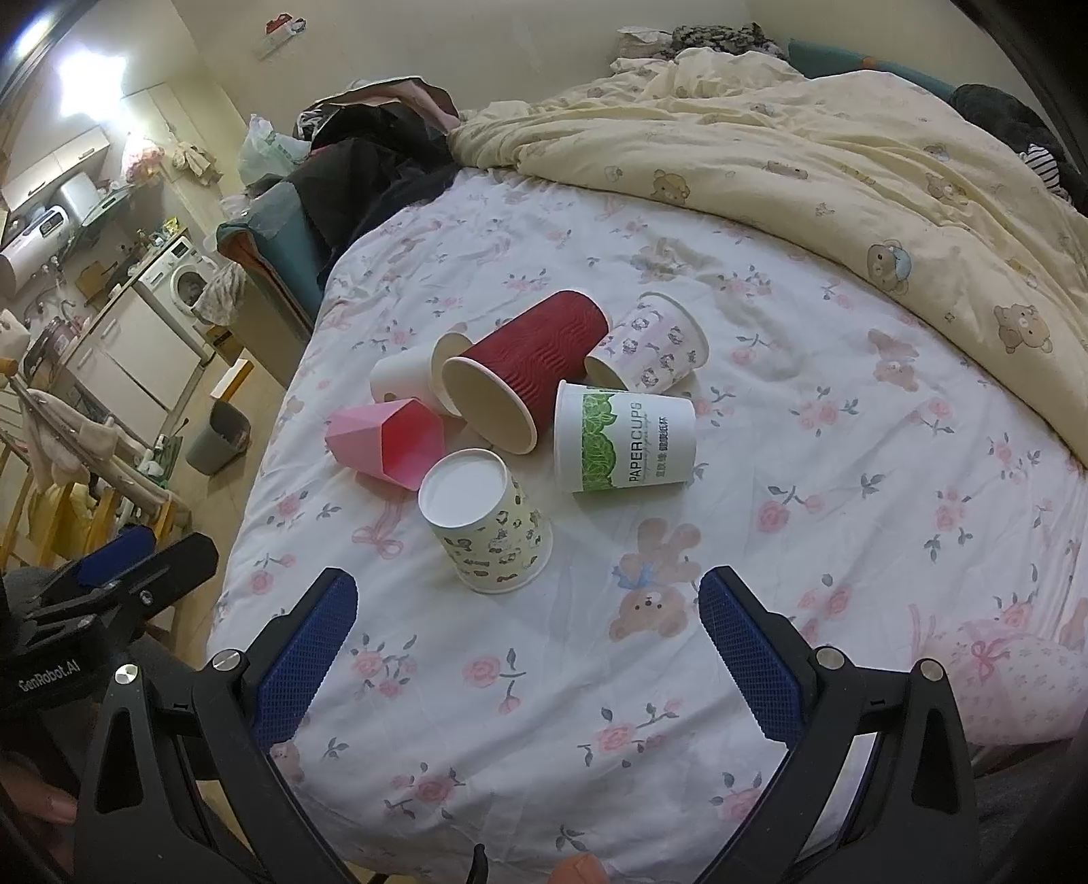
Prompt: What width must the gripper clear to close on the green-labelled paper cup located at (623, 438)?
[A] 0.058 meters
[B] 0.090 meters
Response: [A]

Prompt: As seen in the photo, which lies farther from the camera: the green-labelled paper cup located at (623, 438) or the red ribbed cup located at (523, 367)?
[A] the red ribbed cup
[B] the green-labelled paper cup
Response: [A]

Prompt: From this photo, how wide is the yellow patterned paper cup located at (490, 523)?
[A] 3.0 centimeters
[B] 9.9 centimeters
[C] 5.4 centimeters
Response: [C]

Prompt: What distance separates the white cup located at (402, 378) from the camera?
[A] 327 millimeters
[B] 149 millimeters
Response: [A]

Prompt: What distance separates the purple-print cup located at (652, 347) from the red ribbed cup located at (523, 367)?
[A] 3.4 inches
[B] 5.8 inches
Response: [A]

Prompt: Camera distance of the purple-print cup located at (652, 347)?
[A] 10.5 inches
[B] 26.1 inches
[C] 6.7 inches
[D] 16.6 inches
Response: [A]

